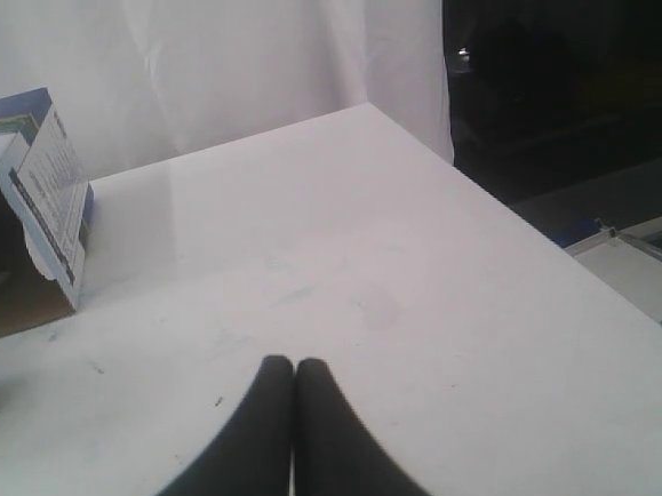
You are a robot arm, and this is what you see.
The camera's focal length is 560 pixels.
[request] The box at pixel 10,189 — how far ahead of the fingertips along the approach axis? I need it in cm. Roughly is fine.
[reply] Estimated 31cm.
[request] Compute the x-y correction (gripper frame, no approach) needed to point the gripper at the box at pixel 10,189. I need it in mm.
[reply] You'd move 206mm to the left and 32mm down.
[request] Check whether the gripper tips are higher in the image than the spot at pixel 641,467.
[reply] Yes.
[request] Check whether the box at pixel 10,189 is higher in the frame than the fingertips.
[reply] Yes.
